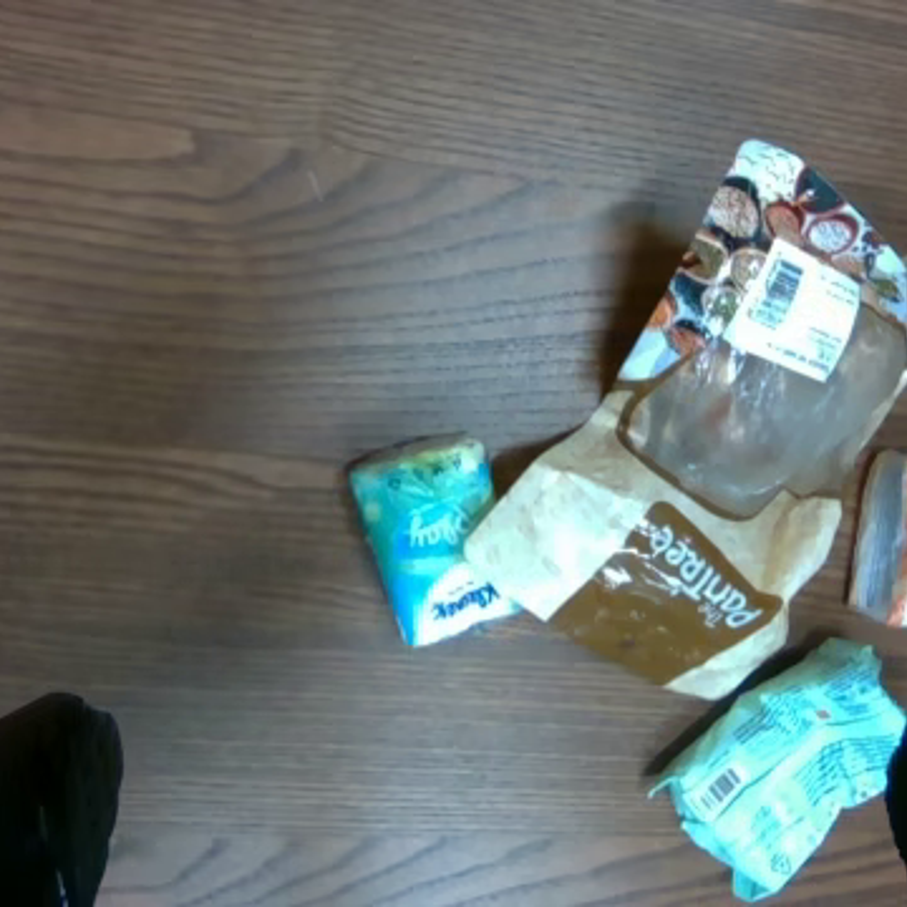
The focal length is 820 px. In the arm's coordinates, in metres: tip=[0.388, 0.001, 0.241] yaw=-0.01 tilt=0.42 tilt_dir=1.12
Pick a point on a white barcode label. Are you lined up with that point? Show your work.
White barcode label: at (787, 328)
Going straight down, the gripper lands at: (384, 502)
Gap right in the image ~ 0.143 m
Gap up in the image ~ 0.066 m
Image right, in the arm's axes = (cos(yaw), sin(yaw)) = (cos(-0.01), sin(-0.01)) = (1.000, -0.010)
Image up, in the arm's axes = (-sin(yaw), cos(yaw)) = (0.010, 1.000)
Move = gap right * image right + gap up * image up = 0.143 * (1.000, -0.010) + 0.066 * (0.010, 1.000) = (0.144, 0.065) m
New position = tip + move = (0.388, 0.001) + (0.144, 0.065) = (0.532, 0.066) m
Length of the move = sqrt(0.144**2 + 0.065**2) = 0.158 m
Lined up (within 0.02 m)? 0.158 >= 0.02, so no
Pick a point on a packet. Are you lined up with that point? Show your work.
Packet: at (782, 767)
Going straight down, the gripper lands at: (384, 502)
Gap right in the image ~ 0.174 m
Gap up in the image ~ -0.120 m
Image right, in the arm's axes = (cos(yaw), sin(yaw)) = (cos(-0.01), sin(-0.01)) = (1.000, -0.010)
Image up, in the arm's axes = (-sin(yaw), cos(yaw)) = (0.010, 1.000)
Move = gap right * image right + gap up * image up = 0.174 * (1.000, -0.010) + (-0.120) * (0.010, 1.000) = (0.173, -0.122) m
New position = tip + move = (0.388, 0.001) + (0.173, -0.122) = (0.561, -0.121) m
Length of the move = sqrt(0.173**2 + (-0.122)**2) = 0.212 m
Lined up (within 0.02 m)? 0.212 >= 0.02, so no
